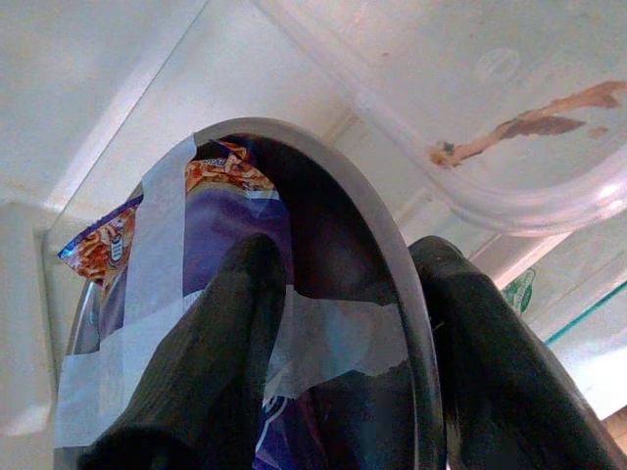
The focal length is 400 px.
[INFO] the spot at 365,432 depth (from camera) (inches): 3.4
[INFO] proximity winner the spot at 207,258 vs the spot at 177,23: spot at 207,258
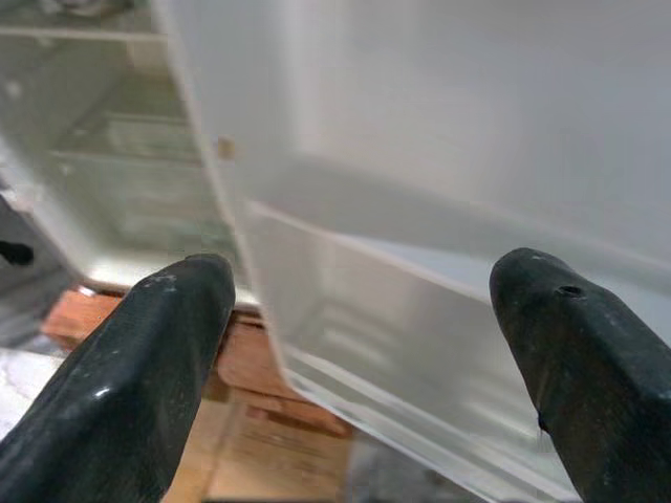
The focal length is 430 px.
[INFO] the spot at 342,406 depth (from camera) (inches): 20.5
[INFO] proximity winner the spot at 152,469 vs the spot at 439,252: spot at 152,469
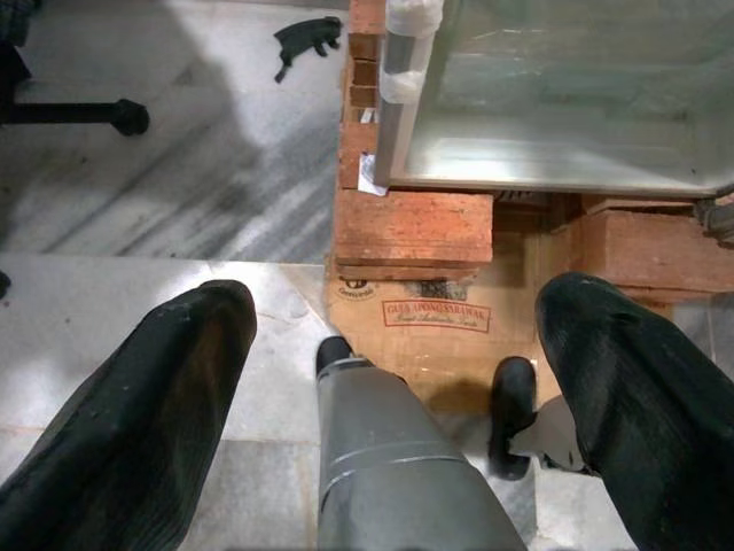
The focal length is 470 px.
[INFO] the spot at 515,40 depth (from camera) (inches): 17.2
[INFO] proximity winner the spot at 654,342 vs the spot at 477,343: spot at 654,342
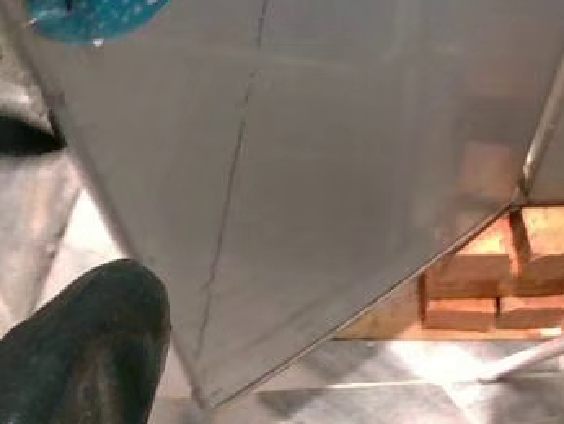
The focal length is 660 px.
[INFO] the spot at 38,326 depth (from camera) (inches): 3.0
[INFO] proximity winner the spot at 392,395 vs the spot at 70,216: spot at 392,395
